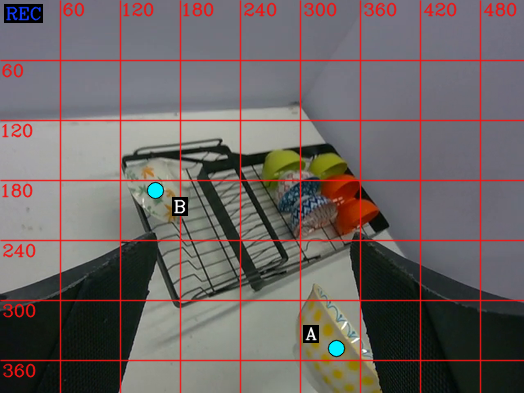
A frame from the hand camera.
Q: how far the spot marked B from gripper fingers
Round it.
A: ~37 cm
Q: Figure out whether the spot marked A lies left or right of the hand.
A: Right
